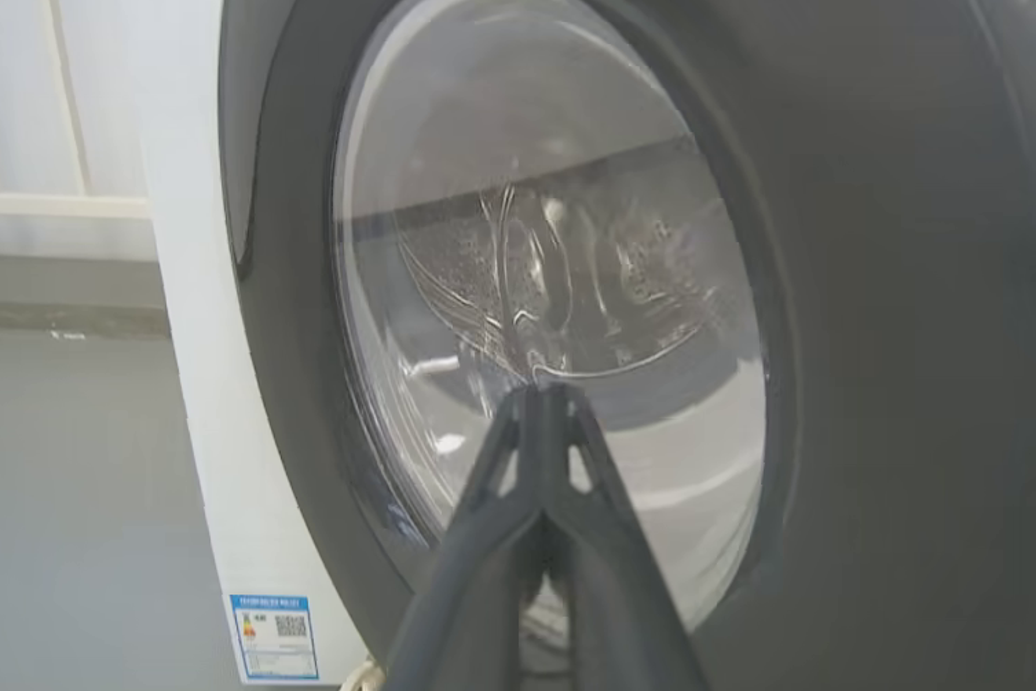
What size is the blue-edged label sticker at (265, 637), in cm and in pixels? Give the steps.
Physical size ≈ 6.5 cm
Endpoints: (237, 637), (311, 637)
Size in pixels = 311 - 237 = 74 px
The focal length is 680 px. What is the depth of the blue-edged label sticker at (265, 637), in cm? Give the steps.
Depth = focal length × physical size / size in pixels = 680 × 6.5 / 74 = 59.7 cm
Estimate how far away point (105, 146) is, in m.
1.160
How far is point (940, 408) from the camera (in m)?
0.133
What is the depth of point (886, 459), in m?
0.142
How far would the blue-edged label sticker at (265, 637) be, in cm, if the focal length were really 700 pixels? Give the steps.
Depth = focal length × physical size / size in pixels = 700 × 6.5 / 74 = 61.5 cm
